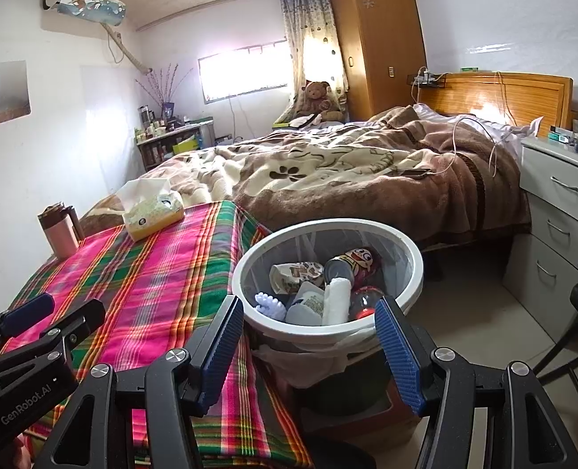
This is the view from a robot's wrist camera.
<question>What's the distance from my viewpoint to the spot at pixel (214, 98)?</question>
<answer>255.1 centimeters.</answer>
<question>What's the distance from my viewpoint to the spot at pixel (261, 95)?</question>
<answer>256.7 centimeters.</answer>
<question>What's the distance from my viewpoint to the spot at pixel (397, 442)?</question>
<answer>42.9 centimeters.</answer>
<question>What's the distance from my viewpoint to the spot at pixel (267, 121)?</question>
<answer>267.8 centimeters.</answer>
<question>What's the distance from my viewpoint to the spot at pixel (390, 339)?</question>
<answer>9.5 centimeters.</answer>
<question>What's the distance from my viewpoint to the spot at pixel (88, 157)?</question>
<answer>158.6 centimeters.</answer>
